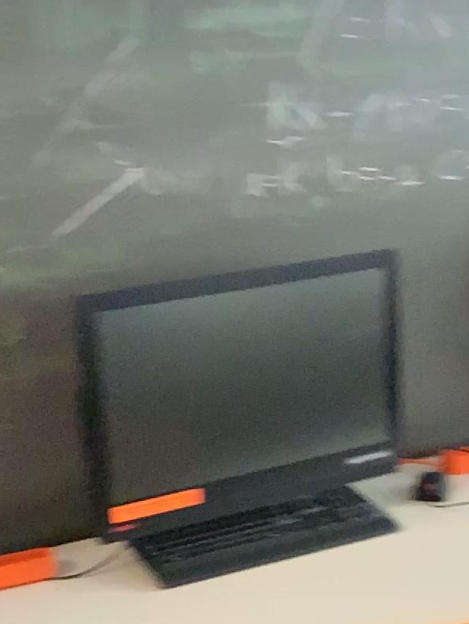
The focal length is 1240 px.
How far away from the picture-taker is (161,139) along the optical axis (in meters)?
2.07

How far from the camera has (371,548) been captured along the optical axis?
79.7 inches

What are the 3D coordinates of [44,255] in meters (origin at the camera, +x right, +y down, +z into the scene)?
(-0.31, -0.09, 2.00)

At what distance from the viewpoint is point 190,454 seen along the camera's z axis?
1.96 m

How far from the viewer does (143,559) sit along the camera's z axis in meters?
1.97

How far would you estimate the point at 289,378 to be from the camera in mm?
2036

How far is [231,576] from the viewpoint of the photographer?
1928mm

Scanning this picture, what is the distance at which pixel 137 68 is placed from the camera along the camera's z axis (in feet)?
6.65

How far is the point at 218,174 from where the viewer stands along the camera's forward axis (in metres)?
2.14

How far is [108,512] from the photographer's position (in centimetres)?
194
